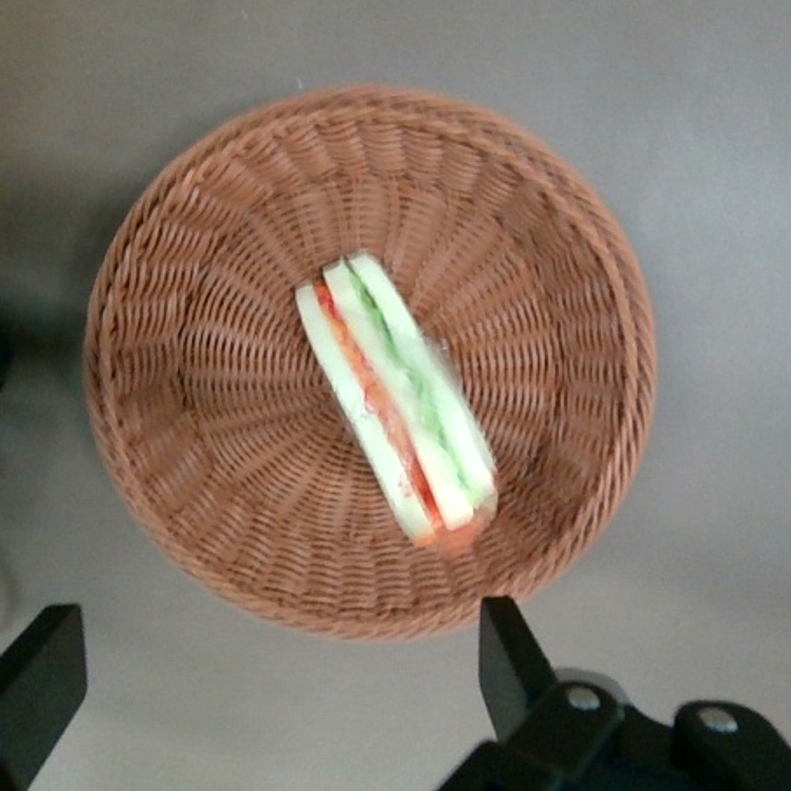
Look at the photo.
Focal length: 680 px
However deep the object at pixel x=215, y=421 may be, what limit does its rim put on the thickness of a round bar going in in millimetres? 272
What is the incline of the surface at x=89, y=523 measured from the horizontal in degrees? 0
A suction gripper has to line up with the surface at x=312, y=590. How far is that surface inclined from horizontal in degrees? 59
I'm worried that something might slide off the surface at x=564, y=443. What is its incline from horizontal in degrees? 62
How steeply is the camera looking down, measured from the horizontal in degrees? 74
